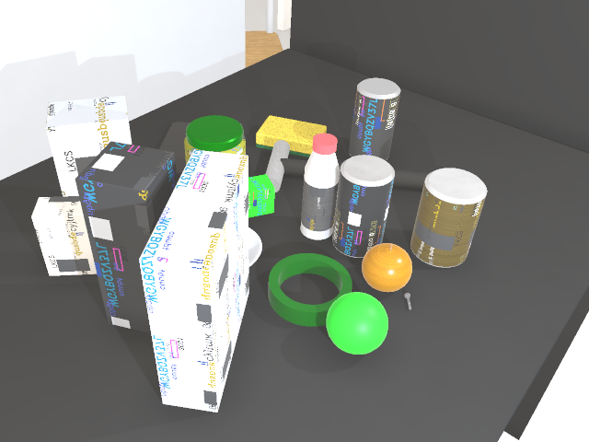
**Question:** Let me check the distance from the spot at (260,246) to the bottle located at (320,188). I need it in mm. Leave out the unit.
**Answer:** 106

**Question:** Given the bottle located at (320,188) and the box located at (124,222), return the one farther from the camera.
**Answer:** bottle

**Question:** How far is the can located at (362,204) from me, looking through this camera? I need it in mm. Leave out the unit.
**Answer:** 702

